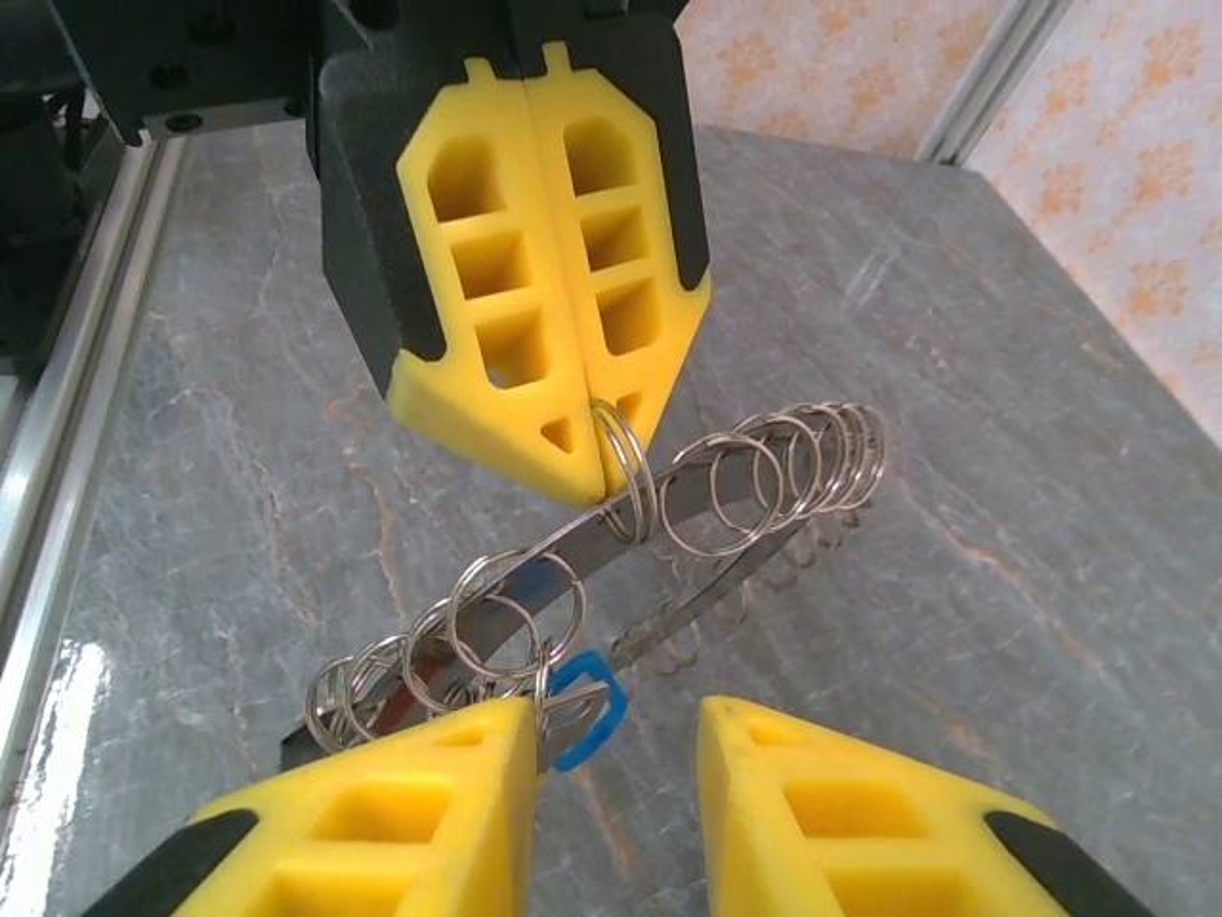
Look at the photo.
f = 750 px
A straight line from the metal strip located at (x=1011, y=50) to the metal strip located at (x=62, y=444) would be 84.3 centimetres long.
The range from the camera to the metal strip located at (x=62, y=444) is 30.9 centimetres.
